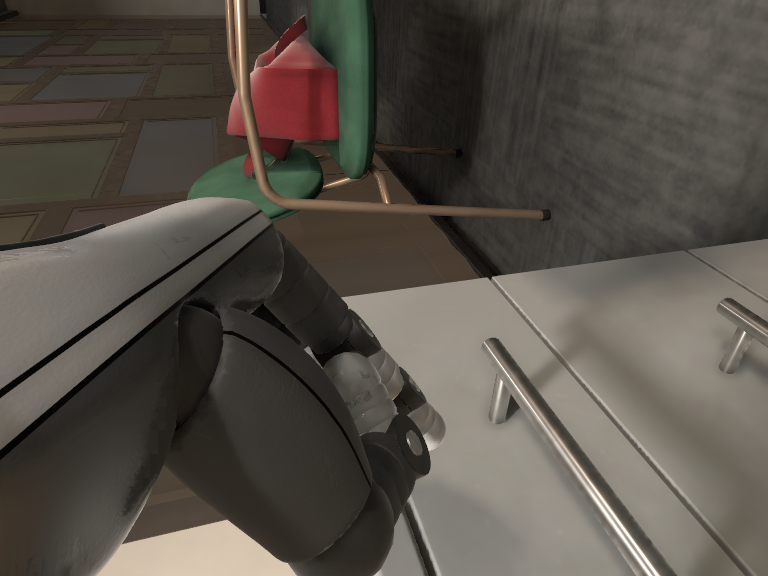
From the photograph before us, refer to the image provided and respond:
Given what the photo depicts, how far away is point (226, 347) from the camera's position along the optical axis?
3.26 inches

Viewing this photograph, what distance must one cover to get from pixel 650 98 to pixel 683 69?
75mm

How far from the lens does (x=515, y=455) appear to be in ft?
0.907

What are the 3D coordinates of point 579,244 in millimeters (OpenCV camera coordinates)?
(422, -94, 1122)

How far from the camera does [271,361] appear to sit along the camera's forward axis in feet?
0.281

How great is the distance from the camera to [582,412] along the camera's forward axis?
0.997 feet

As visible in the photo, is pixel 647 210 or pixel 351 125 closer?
pixel 647 210

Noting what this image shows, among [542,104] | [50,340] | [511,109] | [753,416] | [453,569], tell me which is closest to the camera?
[50,340]

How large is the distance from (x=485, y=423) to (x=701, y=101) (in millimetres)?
745

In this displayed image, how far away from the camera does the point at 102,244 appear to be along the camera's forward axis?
0.081m

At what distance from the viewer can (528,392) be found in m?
0.255

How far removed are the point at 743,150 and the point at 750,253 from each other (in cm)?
35.1

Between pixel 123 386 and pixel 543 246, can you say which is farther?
pixel 543 246

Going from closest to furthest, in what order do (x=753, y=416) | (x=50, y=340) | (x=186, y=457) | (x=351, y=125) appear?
(x=50, y=340) → (x=186, y=457) → (x=753, y=416) → (x=351, y=125)

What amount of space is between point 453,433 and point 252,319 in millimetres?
220

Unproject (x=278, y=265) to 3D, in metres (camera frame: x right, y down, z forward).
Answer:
(-0.025, -0.005, 0.121)

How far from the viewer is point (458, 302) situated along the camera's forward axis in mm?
397

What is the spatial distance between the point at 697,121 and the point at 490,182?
69.9 centimetres

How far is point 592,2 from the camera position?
3.239ft

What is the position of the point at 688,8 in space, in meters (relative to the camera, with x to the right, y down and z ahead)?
(0.463, -0.425, 0.791)

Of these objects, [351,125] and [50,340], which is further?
[351,125]

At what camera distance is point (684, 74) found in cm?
81.3

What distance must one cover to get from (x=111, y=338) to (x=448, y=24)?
5.768 feet
